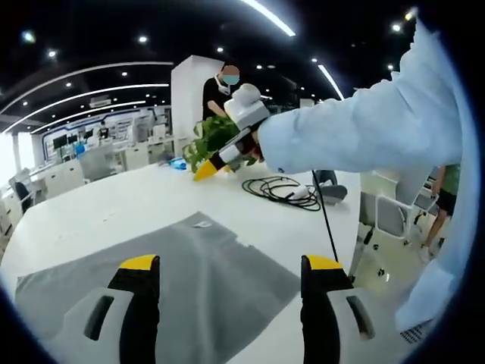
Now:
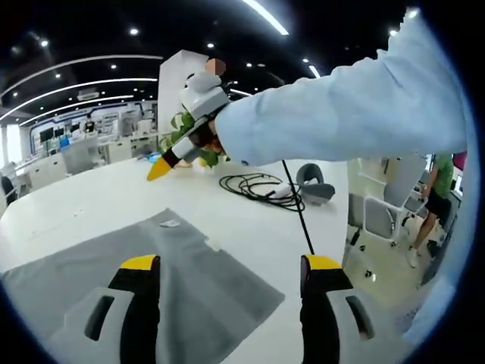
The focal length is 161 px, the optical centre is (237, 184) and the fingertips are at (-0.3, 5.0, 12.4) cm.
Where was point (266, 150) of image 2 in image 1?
[300, 161]
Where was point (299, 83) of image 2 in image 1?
[328, 104]
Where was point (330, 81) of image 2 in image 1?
[353, 103]
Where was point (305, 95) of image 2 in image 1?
[333, 115]
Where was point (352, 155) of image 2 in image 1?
[369, 168]
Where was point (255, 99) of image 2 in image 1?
[292, 116]
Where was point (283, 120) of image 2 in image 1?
[315, 136]
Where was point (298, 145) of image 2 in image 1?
[327, 158]
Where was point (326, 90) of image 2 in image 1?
[351, 112]
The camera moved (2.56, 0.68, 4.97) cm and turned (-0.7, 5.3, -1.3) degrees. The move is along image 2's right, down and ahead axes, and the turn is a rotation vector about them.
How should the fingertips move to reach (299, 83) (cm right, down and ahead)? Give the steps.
In image 1: (328, 104)
Lens distortion: too large to triangulate
Depth by eye: about 16.9 cm
Right of the camera: about 8.1 cm
Down from the camera: about -13.2 cm
From the fingertips = (right, down, depth) - fingertips = (8.1, -13.2, 16.9) - (-0.3, 5.0, 12.4) = (8.4, -18.2, 4.5) cm
Between the fingers? no
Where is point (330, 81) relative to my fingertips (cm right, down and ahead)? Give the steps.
In image 1: (353, 103)
Lens distortion: too large to triangulate
Depth by eye: about 13.7 cm
Right of the camera: about 10.9 cm
Down from the camera: about -12.1 cm
From the fingertips = (right, down, depth) - fingertips = (10.9, -12.1, 13.7) - (-0.3, 5.0, 12.4) = (11.2, -17.1, 1.3) cm
Between the fingers? no
